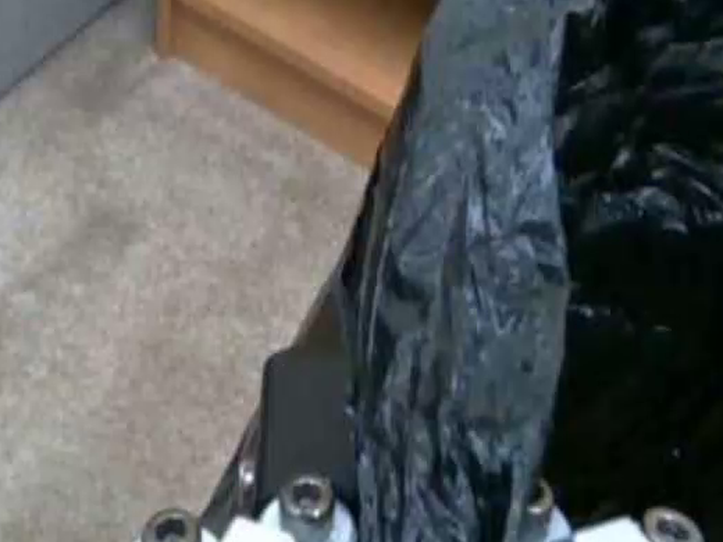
How distant is the spot at pixel (93, 466) from the spot at pixel (256, 188)? (in metres) Format: JSON
Answer:
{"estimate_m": 0.279}
Quick one: depth of the spot at pixel (252, 150)? (in metres) Format: JSON
Answer:
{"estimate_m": 0.681}
quick q: the spot at pixel (281, 261) under 0.81 m from the cam? Format: JSON
Answer:
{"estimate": true}
Farther one, the spot at pixel (86, 503) or the spot at pixel (295, 285)? Format: JSON
Answer:
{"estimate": "spot at pixel (295, 285)"}
The spot at pixel (256, 188) closer than 2 m to the lens? Format: JSON
Answer:
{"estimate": true}
I'd like the distance from the camera to the spot at pixel (93, 466). (in metres) Format: JSON
Answer:
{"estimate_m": 0.432}
The spot at pixel (132, 284) is how far from the camera? (in metres) Format: JSON
Answer:
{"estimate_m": 0.536}
I need the actual distance from the spot at pixel (281, 261) to the spot at pixel (295, 285), not the on-screen one. (in metres) Format: JSON
Answer:
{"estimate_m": 0.025}
